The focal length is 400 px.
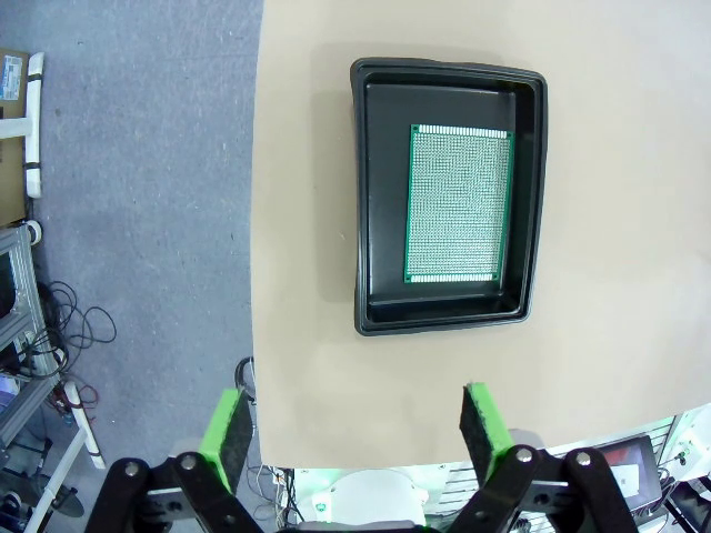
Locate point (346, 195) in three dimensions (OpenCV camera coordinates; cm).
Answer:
(-0.7, -5.4, 28.3)

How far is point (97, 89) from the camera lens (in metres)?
0.952

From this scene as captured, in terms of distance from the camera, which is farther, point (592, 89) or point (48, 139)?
point (48, 139)

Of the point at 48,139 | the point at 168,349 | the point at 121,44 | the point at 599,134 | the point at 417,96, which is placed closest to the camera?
the point at 417,96

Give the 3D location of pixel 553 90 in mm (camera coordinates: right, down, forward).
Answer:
(156, -143, 266)

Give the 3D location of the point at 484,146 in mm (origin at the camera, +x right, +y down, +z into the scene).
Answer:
(96, -93, 276)

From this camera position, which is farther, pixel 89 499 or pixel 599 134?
pixel 89 499

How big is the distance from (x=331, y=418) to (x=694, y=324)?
0.457 meters

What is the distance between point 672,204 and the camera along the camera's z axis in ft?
1.019

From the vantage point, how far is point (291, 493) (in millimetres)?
572

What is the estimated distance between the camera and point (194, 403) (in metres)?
1.382

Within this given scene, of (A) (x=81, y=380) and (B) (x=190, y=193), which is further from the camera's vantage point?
(A) (x=81, y=380)

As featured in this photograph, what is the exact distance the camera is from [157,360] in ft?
4.268

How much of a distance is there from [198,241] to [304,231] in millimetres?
987

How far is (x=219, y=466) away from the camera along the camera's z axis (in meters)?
0.101

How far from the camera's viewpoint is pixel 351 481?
0.538 metres

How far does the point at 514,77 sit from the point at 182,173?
1067mm

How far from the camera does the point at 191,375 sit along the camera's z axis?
133.6cm

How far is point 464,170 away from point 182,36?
106.2 cm

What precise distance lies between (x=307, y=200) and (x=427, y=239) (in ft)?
0.308

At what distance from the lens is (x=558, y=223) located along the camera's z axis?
306 millimetres

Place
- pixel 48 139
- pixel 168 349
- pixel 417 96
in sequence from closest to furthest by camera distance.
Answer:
pixel 417 96, pixel 48 139, pixel 168 349

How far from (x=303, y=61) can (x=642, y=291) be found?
1.261 feet
